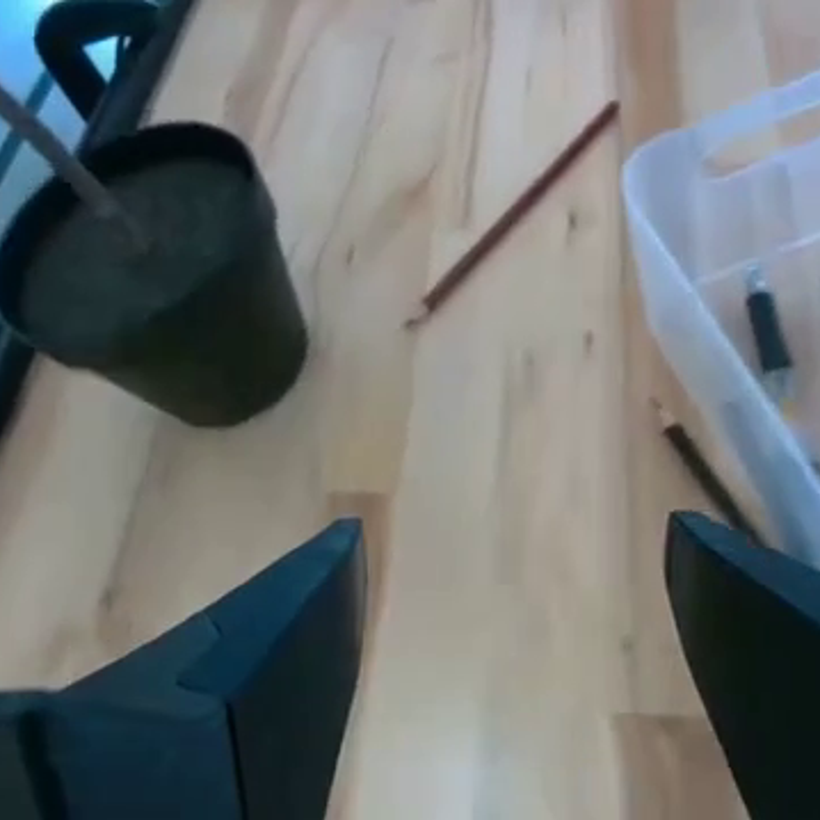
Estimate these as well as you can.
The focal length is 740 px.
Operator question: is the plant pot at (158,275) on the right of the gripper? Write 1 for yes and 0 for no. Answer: 0
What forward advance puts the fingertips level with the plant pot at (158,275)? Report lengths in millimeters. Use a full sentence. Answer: The approach depth from the fingertips to the plant pot at (158,275) is about 205mm.
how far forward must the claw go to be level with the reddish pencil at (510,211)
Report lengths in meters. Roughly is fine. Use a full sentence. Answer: Along the tool axis, the reddish pencil at (510,211) sits beyond the tool tip by 0.31m.
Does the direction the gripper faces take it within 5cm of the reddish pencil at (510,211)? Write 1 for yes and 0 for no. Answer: 1
